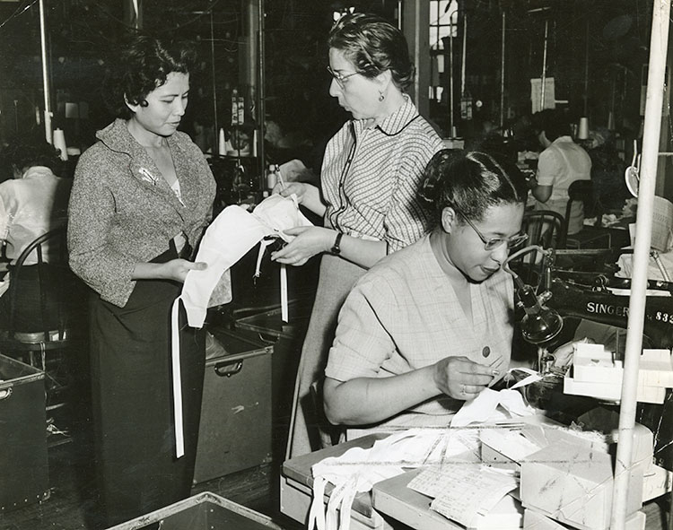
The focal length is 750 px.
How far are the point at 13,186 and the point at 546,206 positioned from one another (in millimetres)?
3695

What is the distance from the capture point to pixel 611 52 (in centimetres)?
661

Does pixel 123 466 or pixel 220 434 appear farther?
pixel 220 434

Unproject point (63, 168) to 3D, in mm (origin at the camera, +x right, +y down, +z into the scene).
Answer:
(-1744, -619, 4777)

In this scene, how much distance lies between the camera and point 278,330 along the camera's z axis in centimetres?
366

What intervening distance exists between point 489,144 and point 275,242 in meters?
3.91

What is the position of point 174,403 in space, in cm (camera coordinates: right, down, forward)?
(-57, 49, 263)

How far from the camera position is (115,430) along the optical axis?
2605 millimetres

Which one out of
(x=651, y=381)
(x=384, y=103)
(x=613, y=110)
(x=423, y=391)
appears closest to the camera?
(x=651, y=381)

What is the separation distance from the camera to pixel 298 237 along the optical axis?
94.1 inches

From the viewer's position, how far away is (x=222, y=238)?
8.17ft

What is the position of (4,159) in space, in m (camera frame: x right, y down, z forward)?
(-1.90, -0.61, 4.28)

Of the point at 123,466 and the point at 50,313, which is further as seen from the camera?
the point at 50,313

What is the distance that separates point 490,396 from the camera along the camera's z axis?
165cm

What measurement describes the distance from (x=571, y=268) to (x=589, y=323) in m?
0.69

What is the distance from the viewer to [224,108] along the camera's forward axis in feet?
19.8

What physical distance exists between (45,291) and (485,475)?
8.90 feet

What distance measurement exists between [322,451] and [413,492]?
32cm

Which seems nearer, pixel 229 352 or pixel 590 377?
pixel 590 377

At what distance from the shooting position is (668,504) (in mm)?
1400

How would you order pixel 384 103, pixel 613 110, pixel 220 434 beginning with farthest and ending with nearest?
pixel 613 110 > pixel 220 434 > pixel 384 103

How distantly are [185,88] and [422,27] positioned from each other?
387cm

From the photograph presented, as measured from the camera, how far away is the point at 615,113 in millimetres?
7695
